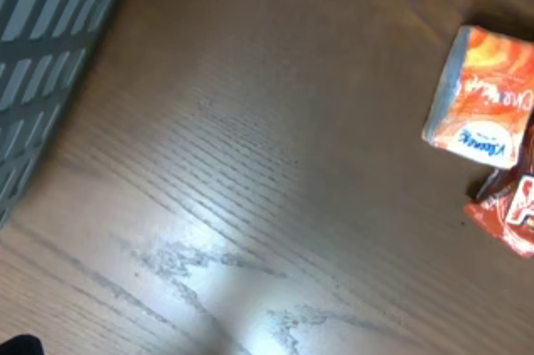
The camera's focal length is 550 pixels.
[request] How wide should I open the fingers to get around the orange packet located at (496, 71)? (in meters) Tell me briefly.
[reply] Side to side, the width of the orange packet located at (496, 71) is about 0.054 meters.
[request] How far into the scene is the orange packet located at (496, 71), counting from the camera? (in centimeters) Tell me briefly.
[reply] The distance from the camera to the orange packet located at (496, 71) is 30.9 centimeters.
